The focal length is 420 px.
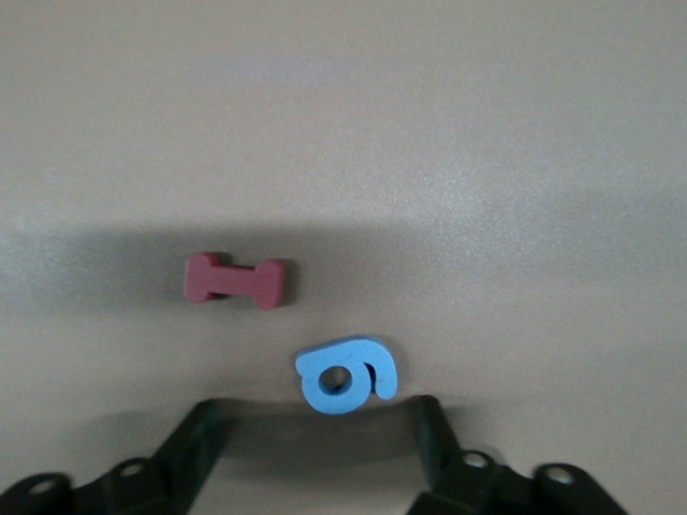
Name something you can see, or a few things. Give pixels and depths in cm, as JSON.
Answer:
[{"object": "dark red letter", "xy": [235, 279], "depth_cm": 14.0}]

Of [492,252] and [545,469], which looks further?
[492,252]

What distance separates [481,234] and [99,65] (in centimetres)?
14.8

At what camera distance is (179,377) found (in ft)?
0.488

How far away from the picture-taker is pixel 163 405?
0.149 metres

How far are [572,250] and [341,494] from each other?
0.122 m

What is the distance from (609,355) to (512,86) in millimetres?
104

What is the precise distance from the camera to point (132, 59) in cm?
14.5

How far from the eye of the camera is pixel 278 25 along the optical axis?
0.478 ft

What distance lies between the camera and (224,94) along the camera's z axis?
146 mm

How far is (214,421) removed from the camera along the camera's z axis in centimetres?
14.7

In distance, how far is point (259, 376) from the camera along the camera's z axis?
0.149 metres

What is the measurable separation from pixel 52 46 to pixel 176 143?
5.5 cm

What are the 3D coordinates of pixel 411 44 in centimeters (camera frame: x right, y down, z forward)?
(2.3, -7.6, 14.7)

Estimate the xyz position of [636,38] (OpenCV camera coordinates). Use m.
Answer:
(0.104, -0.079, 0.148)

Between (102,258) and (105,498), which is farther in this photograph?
(102,258)

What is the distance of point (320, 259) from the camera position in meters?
0.149
